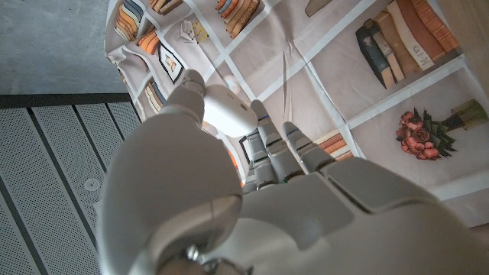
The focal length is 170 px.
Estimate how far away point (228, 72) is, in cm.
47.3
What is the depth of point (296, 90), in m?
0.410
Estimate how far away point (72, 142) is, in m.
1.067
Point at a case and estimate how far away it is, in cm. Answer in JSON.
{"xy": [228, 108], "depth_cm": 13.2}
